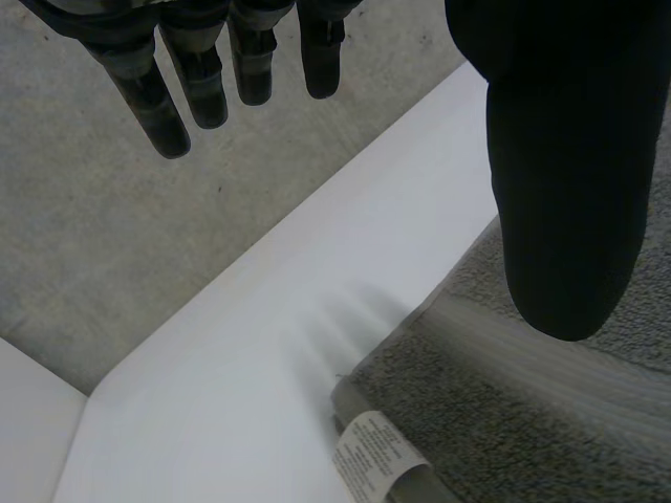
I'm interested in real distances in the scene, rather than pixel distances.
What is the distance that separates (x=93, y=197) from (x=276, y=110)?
0.290m

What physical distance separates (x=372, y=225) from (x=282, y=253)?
0.157m

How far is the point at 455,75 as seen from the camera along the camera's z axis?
2.248 ft

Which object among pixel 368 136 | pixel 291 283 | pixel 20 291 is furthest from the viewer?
pixel 368 136

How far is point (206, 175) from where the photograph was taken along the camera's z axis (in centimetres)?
61.6

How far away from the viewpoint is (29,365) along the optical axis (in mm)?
565

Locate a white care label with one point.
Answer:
(372,456)

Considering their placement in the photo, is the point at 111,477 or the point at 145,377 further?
the point at 145,377

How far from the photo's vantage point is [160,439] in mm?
381

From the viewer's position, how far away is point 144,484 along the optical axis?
0.341 metres

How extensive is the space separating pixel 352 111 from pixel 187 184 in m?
0.288

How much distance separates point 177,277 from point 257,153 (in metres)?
0.228

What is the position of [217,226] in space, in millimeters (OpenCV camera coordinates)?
(-185, -44, 639)

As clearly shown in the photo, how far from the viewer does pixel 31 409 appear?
1.658ft

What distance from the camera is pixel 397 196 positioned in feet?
1.519

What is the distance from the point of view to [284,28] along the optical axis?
0.604 metres

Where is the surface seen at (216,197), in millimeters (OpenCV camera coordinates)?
(-183, -88, 628)

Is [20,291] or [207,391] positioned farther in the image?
[20,291]
